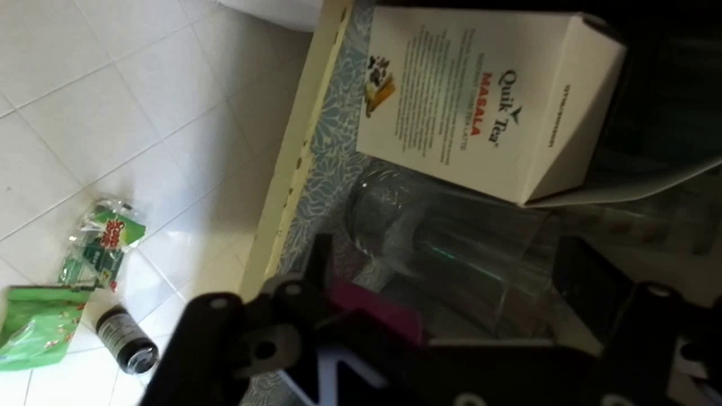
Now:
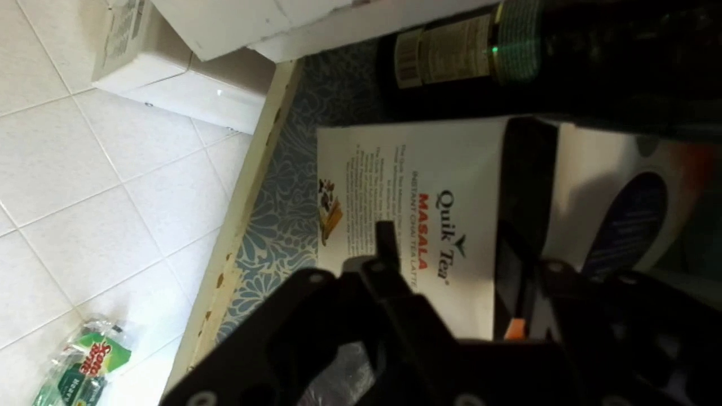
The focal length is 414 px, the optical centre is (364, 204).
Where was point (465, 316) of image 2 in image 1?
[509, 189]
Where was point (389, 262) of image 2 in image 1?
on the gripper
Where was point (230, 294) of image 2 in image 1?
[306, 174]
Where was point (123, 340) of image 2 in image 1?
[135, 217]
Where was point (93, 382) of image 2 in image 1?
[111, 254]
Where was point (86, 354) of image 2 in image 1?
[102, 230]
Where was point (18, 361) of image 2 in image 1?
[41, 236]
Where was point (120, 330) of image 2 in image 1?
[130, 208]
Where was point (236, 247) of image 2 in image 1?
[310, 136]
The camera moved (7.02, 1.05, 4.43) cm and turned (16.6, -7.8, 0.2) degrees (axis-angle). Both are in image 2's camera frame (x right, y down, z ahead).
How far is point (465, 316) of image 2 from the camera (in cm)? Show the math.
Same point in image 1: (509, 189)
Lens distortion: small
Without the rotation = (509, 189) rotated by (-16.6, 7.8, -0.2) degrees = (583, 314)
Disparity in x = 583 - 465 = 118 px
Pixels from centre = 583 - 364 = 219 px
Depth = (focal length * move right - pixels from centre * move ahead) / disparity = (414 * 7.02 - 219 * 4.43) / 118 = (2906.28 - 970.17) / 118 = 1936.11 / 118 = 16.4 cm
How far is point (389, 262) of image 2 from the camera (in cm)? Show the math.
Same point in image 1: it moves with the camera, so can't triangulate
Estimated depth: about 13.3 cm
